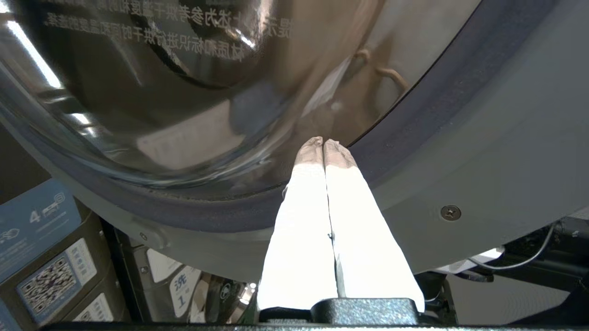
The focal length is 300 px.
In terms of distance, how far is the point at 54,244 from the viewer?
1.483 ft

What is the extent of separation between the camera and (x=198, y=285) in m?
0.862

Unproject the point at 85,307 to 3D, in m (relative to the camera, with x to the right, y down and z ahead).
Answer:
(-0.373, 0.249, 0.536)

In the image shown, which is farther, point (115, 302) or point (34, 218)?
point (115, 302)

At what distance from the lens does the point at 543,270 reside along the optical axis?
0.432m

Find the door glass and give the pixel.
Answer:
(152, 92)

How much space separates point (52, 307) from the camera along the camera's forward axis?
46.9 cm

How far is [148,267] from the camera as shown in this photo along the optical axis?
0.674 metres

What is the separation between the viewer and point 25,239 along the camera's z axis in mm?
406

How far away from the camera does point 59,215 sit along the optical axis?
45.0cm

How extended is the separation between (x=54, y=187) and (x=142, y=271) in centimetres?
31.6

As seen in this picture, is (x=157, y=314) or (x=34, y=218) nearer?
(x=34, y=218)

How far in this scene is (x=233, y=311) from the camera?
1181mm

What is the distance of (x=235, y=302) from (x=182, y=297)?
0.423m

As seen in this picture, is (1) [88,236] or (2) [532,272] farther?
(1) [88,236]

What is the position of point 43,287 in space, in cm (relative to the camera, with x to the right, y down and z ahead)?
(-37.6, 17.9, 45.1)

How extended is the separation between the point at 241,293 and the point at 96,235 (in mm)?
790

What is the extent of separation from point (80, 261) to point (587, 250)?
0.766 metres
